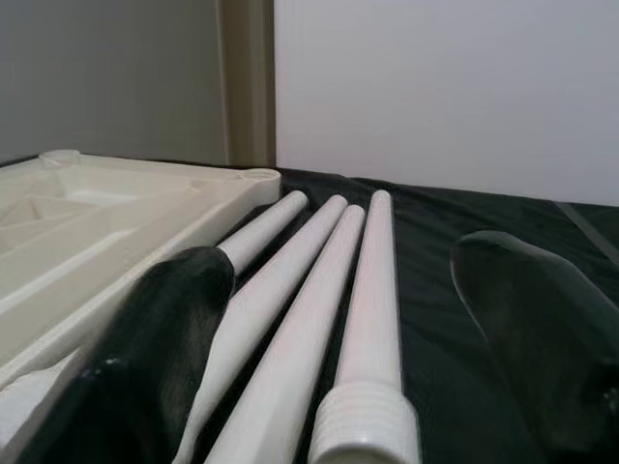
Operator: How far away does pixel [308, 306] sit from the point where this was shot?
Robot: 24.5 cm.
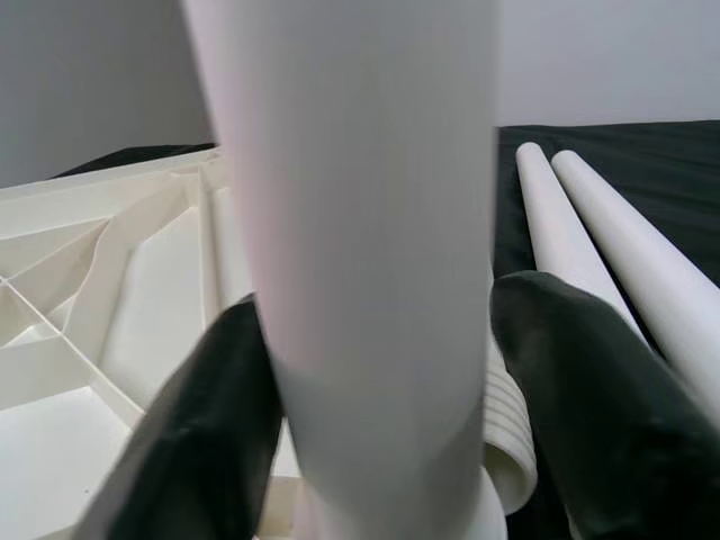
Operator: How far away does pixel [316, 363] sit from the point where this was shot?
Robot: 6.3 cm.
